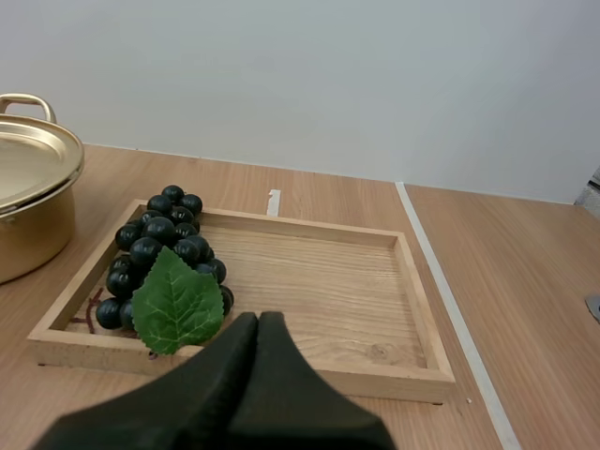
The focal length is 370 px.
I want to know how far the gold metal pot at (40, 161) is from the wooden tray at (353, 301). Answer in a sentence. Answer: The real-world distance between the gold metal pot at (40, 161) and the wooden tray at (353, 301) is approximately 27.4cm.
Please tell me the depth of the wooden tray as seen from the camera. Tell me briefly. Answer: The wooden tray appears at a camera distance of 29.5cm.
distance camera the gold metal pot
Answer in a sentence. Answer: The distance from the camera to the gold metal pot is 28.7cm.
